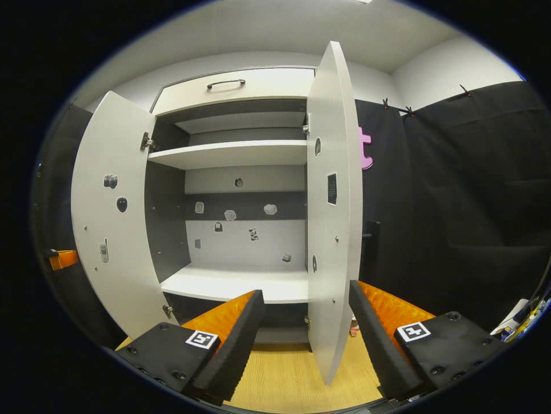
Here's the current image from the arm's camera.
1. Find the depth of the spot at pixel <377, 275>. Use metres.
around 0.895 metres
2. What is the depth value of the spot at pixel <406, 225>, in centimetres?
around 88.2 centimetres
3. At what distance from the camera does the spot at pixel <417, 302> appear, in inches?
around 29.0 inches
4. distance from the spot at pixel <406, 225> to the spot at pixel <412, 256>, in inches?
around 9.2 inches
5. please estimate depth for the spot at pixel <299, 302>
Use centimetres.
around 42.1 centimetres
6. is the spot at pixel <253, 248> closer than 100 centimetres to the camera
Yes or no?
yes
